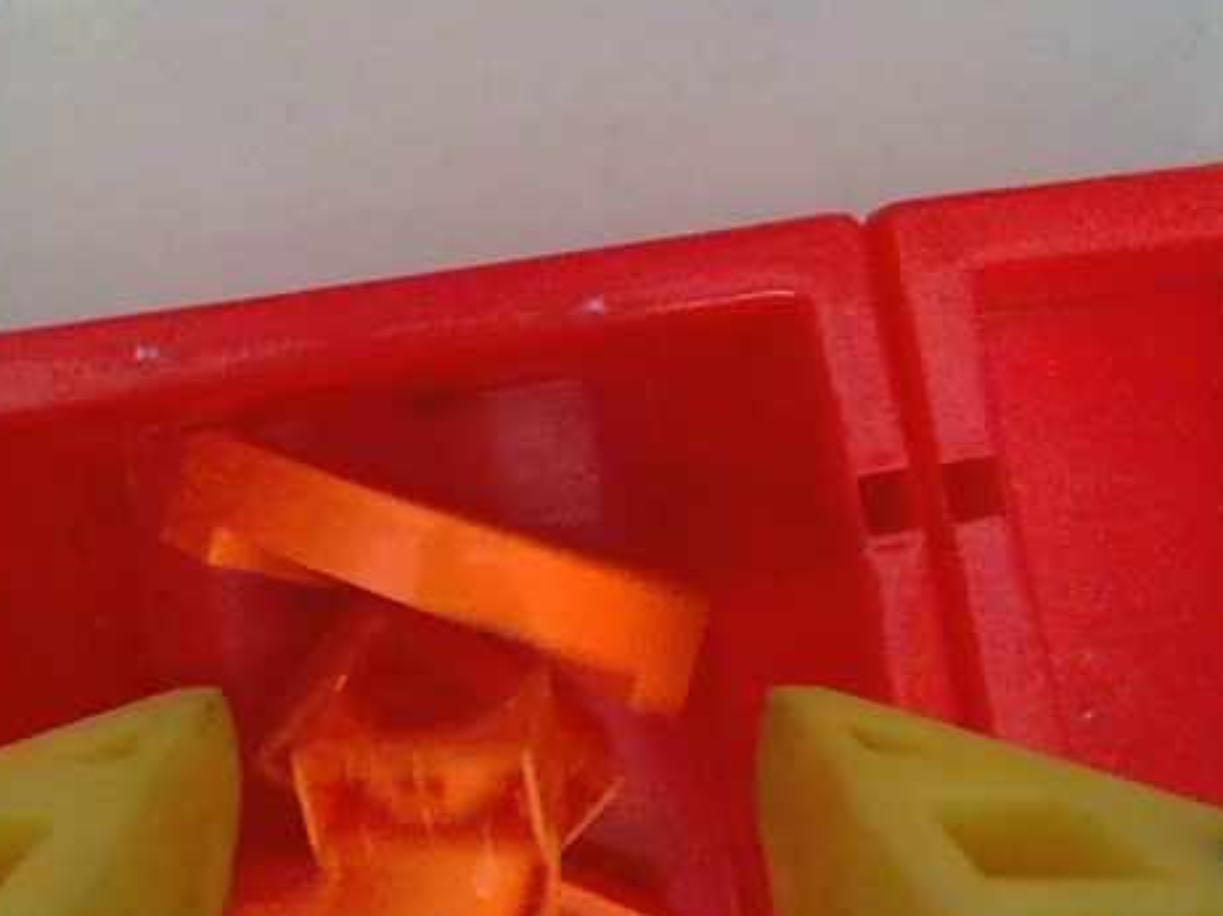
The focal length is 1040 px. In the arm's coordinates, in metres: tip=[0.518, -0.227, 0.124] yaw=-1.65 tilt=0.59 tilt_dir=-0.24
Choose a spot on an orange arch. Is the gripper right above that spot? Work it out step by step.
Orange arch: pixel (438, 570)
Spot straight below the gripper: (453, 651)
Gap right in the image ≈ -0.003 m
Gap up in the image ≈ 0.013 m
Image right, in the arm's axes = (cos(yaw), sin(yaw)) = (cos(-1.65), sin(-1.65)) = (-0.079, -0.997)
Image up, in the arm's axes = (-sin(yaw), cos(yaw)) = (0.997, -0.079)
Move = gap right · image right + gap up · image up = -0.003 · (-0.079, -0.997) + 0.013 · (0.997, -0.079) = (0.013, 0.002) m
New position = tip + move = (0.518, -0.227) + (0.013, 0.002) = (0.531, -0.225) m
Distance to move = √(0.013² + 0.002²) = 0.013 m
Lined up (within 0.02 m)? 0.013 < 0.02, so yes
